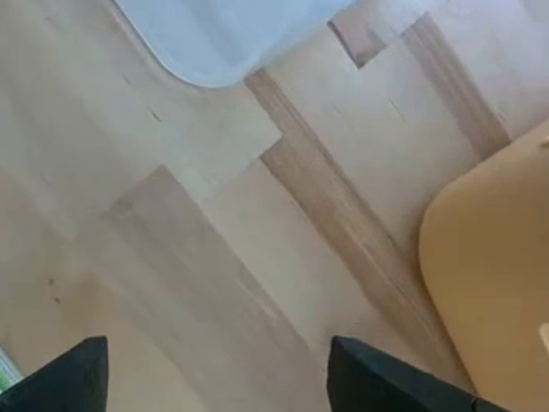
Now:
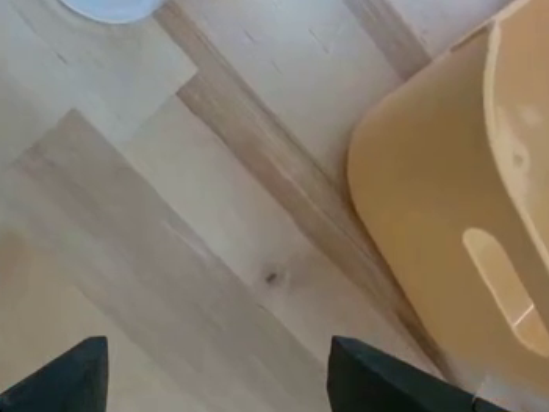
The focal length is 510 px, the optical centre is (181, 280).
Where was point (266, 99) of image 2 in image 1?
[345, 167]
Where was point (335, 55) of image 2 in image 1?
[415, 128]
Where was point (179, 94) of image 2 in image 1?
[262, 158]
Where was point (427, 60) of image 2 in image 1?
[507, 139]
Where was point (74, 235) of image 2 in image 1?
[152, 287]
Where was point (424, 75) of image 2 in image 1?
[510, 163]
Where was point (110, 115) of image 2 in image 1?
[196, 174]
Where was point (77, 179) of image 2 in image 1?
[160, 233]
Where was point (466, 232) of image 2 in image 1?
[545, 324]
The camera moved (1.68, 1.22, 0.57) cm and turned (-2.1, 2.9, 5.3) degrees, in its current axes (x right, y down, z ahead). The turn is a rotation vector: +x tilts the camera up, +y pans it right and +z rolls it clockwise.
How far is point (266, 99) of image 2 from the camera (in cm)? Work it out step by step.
In image 1: (345, 167)
Lens distortion: small
Without the rotation = (345, 167) rotated by (2.1, -2.9, -5.3) degrees = (306, 136)
Shift in x = 306 - 266 = 40 px
Pixels from centre = 306 - 181 = 125 px
Depth = (focal length · move right - pixels from centre · move ahead) / shift = (510 · 1.68 - 125 · 0.57) / 40 = (856.8 - 71.25) / 40 = 785.55 / 40 = 19.6 cm
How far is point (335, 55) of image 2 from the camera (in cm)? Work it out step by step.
In image 1: (415, 128)
Lens distortion: small
Without the rotation = (415, 128) rotated by (2.1, -2.9, -5.3) degrees = (372, 91)
Shift in x = 372 - 335 = 37 px
Pixels from centre = 372 - 181 = 191 px
Depth = (focal length · move right - pixels from centre · move ahead) / shift = (510 · 1.68 - 191 · 0.57) / 37 = (856.8 - 108.87) / 37 = 747.93 / 37 = 20.2 cm
